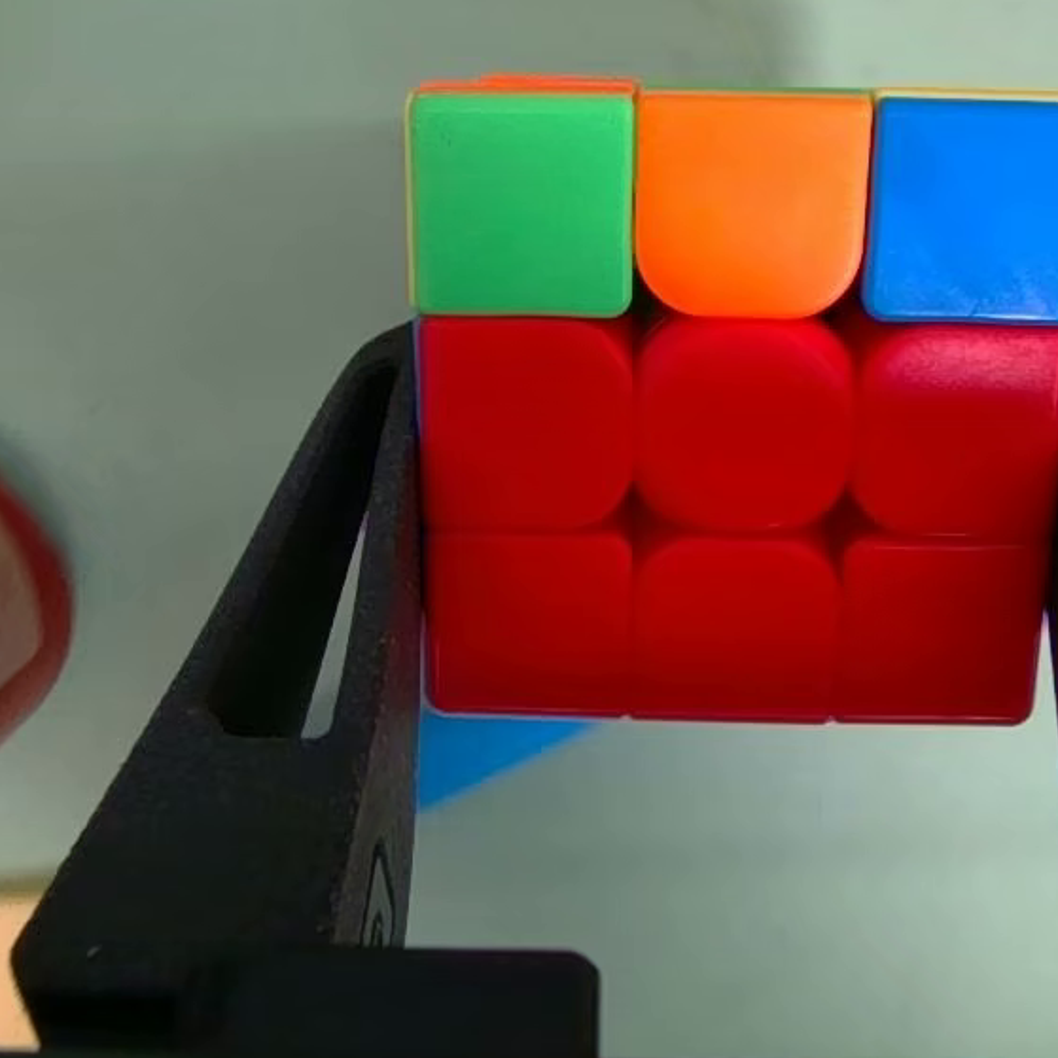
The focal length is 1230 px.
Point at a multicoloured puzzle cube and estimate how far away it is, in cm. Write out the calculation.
Position in the image: (748, 279)
Edges: (737, 720), (755, 90)
Size in the image = sqrt((755 - 737)^2 + (720 - 90)^2) = 630 px
Actual size: about 5.9 cm
Depth = focal length * actual size / size in the image = 1230 * 5.9 / 630 = 11.5 cm
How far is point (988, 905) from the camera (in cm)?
20.9
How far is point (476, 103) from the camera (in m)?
0.106
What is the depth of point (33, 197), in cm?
18.3
